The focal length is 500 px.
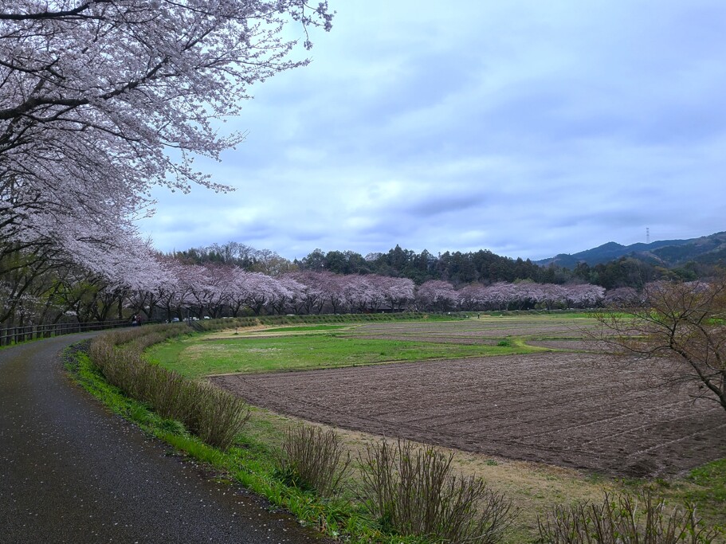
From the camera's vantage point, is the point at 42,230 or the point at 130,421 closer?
the point at 130,421

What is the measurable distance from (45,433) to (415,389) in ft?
39.0

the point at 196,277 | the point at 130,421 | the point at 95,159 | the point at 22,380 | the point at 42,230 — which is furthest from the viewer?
the point at 196,277

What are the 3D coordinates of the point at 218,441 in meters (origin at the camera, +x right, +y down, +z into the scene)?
(-2.22, 2.62, 7.71)

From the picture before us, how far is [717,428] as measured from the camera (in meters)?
11.6

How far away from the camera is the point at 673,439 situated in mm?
10736

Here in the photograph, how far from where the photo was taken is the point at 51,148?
420 inches

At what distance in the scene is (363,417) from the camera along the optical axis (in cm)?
1297

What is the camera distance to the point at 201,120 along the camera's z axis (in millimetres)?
9371

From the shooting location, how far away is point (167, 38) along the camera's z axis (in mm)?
7676

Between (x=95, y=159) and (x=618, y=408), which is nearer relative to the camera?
(x=95, y=159)

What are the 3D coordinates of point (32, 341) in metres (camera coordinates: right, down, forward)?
(-17.34, 3.64, 26.13)

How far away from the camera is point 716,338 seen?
29.8ft

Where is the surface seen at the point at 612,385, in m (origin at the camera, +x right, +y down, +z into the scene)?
(8.56, 3.92, 17.37)

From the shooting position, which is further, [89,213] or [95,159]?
[89,213]

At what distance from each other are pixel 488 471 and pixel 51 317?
48770 mm

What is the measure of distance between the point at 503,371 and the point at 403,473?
58.5 feet

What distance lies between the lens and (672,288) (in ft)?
30.8

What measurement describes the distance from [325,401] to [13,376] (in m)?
8.24

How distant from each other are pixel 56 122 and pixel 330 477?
28.8ft

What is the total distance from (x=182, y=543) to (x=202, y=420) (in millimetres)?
4189

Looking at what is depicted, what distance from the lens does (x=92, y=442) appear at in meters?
6.80

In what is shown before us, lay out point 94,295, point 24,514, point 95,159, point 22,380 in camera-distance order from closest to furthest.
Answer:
1. point 24,514
2. point 95,159
3. point 22,380
4. point 94,295
